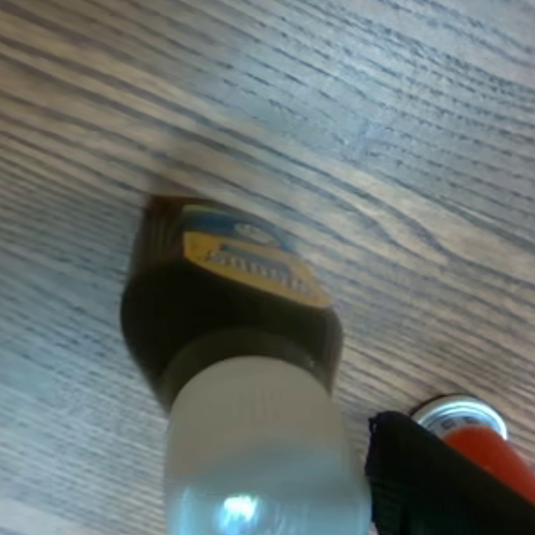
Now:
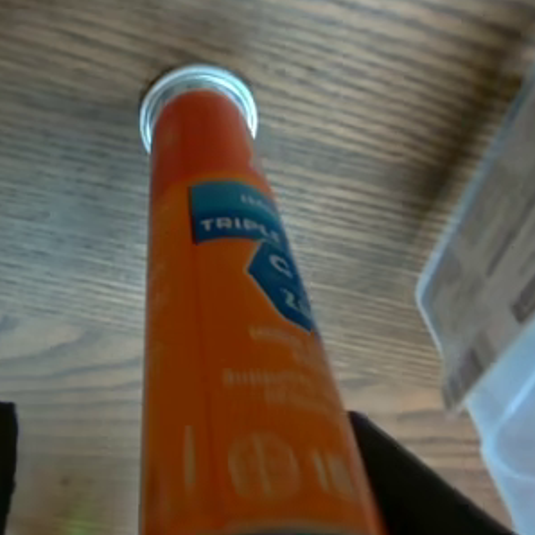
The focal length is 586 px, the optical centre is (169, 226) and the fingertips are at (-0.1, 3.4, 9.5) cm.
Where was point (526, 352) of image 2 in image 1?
out of view
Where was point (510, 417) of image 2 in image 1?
out of view
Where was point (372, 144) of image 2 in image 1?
out of view
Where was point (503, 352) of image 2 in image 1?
out of view
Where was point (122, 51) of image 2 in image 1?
[408, 377]
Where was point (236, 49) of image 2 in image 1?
[498, 390]
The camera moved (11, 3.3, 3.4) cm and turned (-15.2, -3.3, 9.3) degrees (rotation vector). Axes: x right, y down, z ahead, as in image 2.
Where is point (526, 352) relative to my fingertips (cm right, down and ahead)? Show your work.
Same point in image 1: out of view, so can't triangulate
Depth by eye ≈ 13.3 cm
Right of the camera = (x - centre x) · depth / focal length = (526 - 169) · 13.3 / 586 = 8.1 cm
Down from the camera = (y - centre y) · depth / focal length = (352 - 226) · 13.3 / 586 = 2.9 cm
From the fingertips = (right, down, depth) - fingertips = (8.1, 2.9, 13.3) - (-0.1, 3.4, 9.5) = (8.2, -0.5, 3.8) cm
Would the fingertips close on that exact spot? no
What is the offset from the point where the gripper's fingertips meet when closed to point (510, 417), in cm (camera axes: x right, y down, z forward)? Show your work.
Same point in image 1: out of view, so can't triangulate
Depth by eye ≈ 13.9 cm
Right of the camera = (x - centre x) · depth / focal length = (510 - 169) · 13.9 / 586 = 8.1 cm
Down from the camera = (y - centre y) · depth / focal length = (417 - 226) · 13.9 / 586 = 4.5 cm
From the fingertips = (right, down, depth) - fingertips = (8.1, 4.5, 13.9) - (-0.1, 3.4, 9.5) = (8.2, 1.1, 4.4) cm
Would the fingertips close on that exact spot? no
